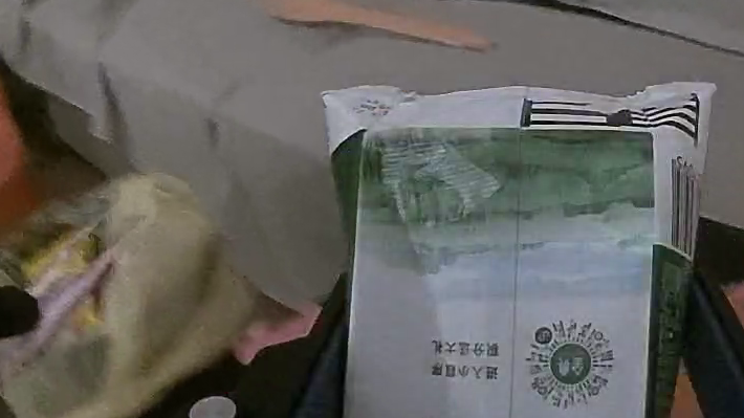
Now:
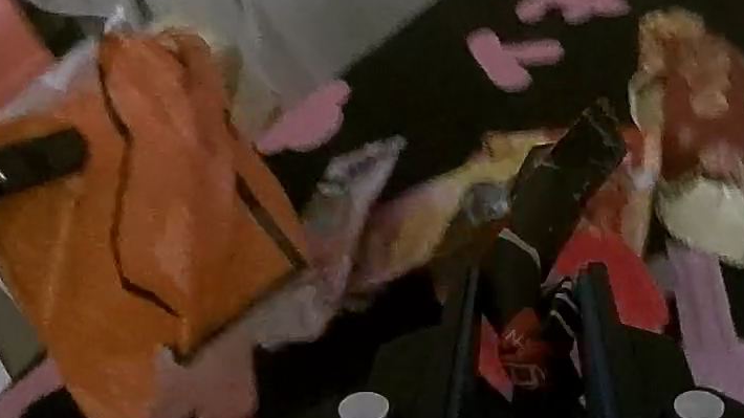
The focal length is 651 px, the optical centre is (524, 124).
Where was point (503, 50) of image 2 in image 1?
hidden
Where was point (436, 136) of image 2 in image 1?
hidden
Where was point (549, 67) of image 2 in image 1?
hidden
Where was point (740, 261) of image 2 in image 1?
out of view
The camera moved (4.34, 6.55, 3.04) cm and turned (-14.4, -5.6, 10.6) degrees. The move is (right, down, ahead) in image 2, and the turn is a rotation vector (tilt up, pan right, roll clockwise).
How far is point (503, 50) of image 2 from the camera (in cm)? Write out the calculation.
Match in image 1: hidden, so can't triangulate
Depth by eye ≈ 41.5 cm
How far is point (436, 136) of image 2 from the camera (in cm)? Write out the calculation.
Match in image 1: hidden, so can't triangulate
Depth by eye ≈ 36.2 cm
